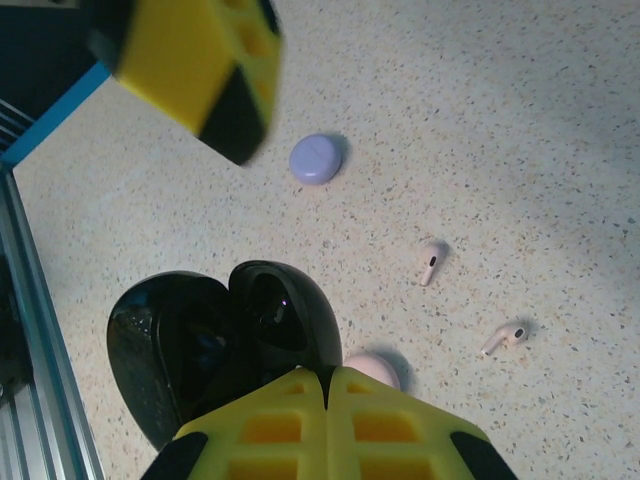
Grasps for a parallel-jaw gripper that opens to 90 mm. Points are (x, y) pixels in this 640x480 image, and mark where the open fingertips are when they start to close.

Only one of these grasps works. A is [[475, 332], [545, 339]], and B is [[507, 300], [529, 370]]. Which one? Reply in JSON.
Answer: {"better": "B", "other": "slips"}

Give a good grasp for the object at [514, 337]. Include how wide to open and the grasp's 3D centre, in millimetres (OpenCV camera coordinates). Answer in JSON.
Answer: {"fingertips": [[494, 307], [525, 366]], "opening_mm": 42, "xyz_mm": [126, 62, 261]}

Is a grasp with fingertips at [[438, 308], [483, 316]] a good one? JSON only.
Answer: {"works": false, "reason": "misses"}

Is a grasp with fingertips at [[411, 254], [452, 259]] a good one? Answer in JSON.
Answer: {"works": true}

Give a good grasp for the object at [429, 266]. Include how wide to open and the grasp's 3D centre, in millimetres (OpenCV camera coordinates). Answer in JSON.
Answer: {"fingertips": [[407, 264], [455, 268]], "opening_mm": 36, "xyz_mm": [83, 17, 297]}

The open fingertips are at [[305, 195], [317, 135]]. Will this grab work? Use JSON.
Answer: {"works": true}

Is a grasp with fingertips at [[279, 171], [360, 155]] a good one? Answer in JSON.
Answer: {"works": true}

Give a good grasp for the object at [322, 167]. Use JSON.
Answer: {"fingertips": [[288, 186], [348, 142]]}

